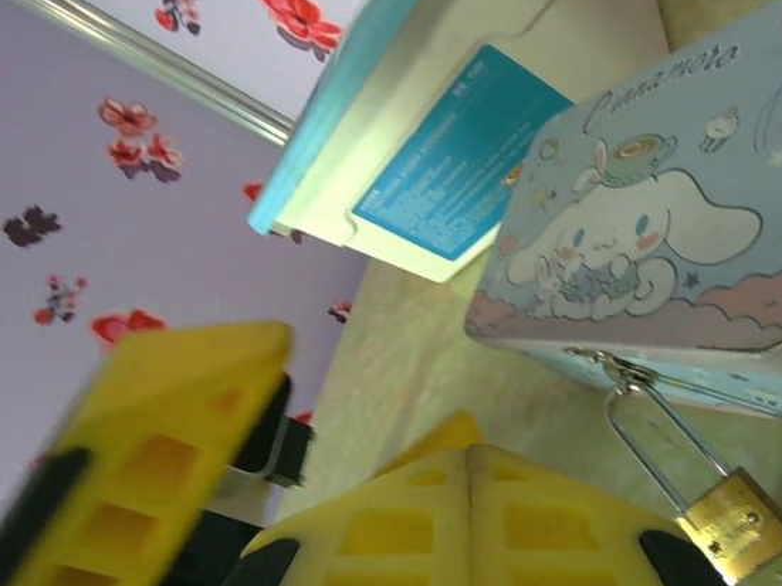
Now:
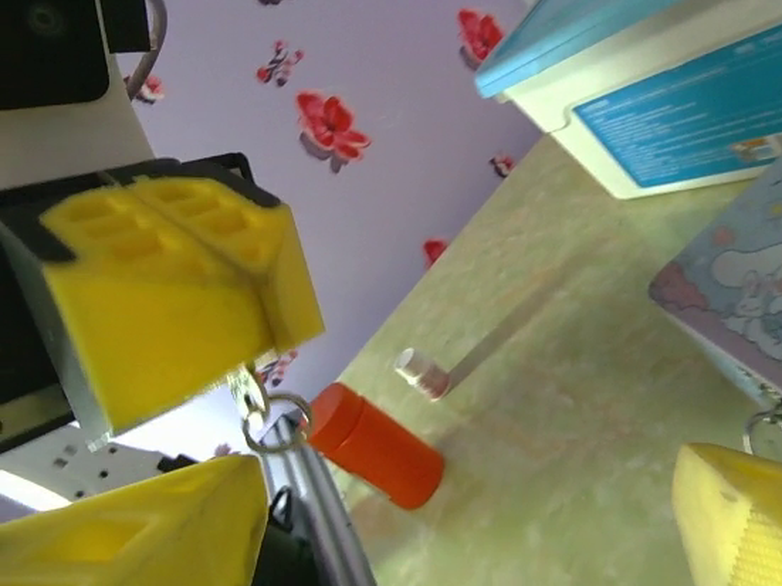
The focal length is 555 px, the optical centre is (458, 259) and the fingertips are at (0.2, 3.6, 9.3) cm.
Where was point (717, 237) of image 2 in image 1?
[504, 248]
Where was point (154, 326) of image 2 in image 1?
out of view
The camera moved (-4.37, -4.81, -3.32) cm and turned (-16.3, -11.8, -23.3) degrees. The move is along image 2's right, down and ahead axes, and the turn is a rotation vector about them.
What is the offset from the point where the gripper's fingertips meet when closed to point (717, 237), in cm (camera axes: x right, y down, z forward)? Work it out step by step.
In image 1: (504, 248)
Lens distortion: small
Without the rotation = (504, 248) rotated by (16.3, 11.8, 23.3) degrees = (659, 131)
Parallax in y = 131 - 237 = -106 px
Pixels from centre = 131 - 259 = -128 px
Depth = (focal length * move down - pixels from centre * move ahead) / parallax = (555 * (-4.81) - (-128) * (-3.32)) / (-106) = (-2669.55 - 424.96) / (-106) = -3094.51 / (-106) = 29.2 cm
Right of the camera ~ 13.8 cm
Down from the camera ~ -1.1 cm
Offset = (right, down, depth) - fingertips = (13.8, -1.1, 29.2) - (0.2, 3.6, 9.3) = (13.6, -4.7, 19.9) cm
Is that point where the fingertips would close? no
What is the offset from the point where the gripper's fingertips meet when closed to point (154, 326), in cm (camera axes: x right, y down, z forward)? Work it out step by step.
In image 1: out of view, so can't triangulate
Depth ~ 9.9 cm
Right of the camera = (x - centre x) * depth / focal length = (154 - 458) * 9.9 / 555 = -5.4 cm
Down from the camera = (y - centre y) * depth / focal length = (326 - 259) * 9.9 / 555 = 1.2 cm
Offset = (right, down, depth) - fingertips = (-5.4, 1.2, 9.9) - (0.2, 3.6, 9.3) = (-5.6, -2.4, 0.6) cm
Is that point where the fingertips would close? no
